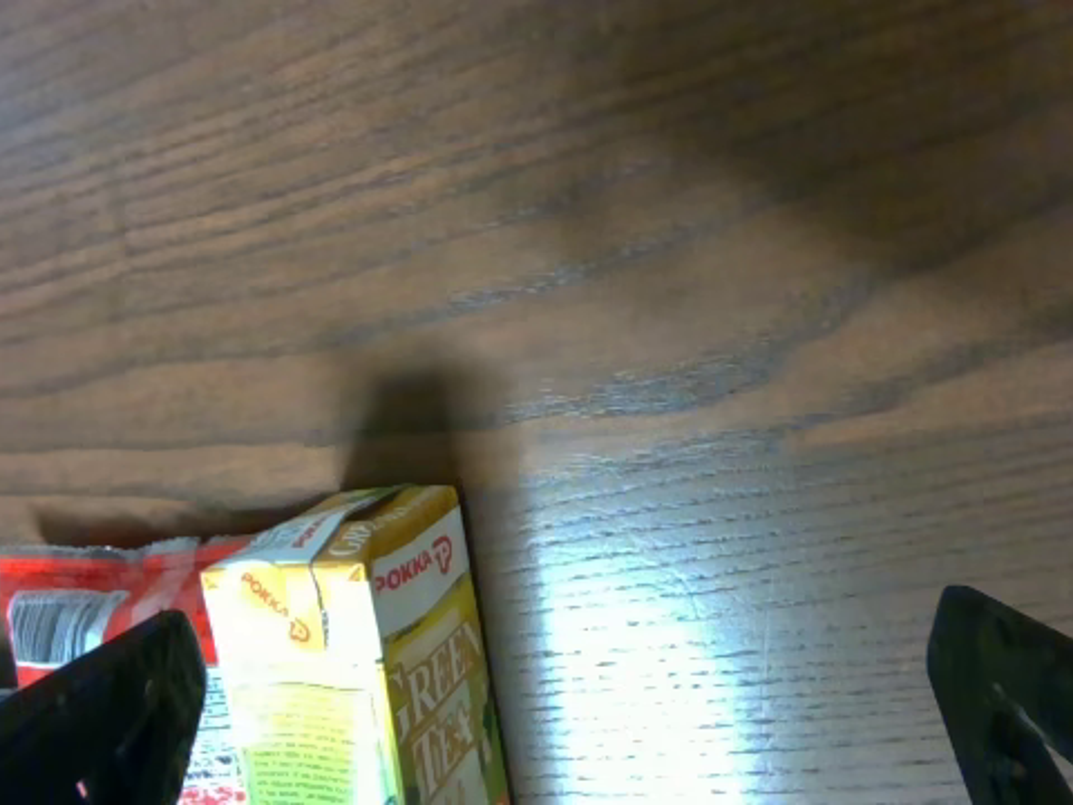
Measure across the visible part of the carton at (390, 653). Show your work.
Actual size ≈ 6.2 cm
Edge pixels: (224, 683), (481, 637)
Apparent size = sqrt((481 - 224)^2 + (683 - 637)^2) = 261 px
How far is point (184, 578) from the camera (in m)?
0.19
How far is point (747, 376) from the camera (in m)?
0.17
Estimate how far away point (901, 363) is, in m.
0.16
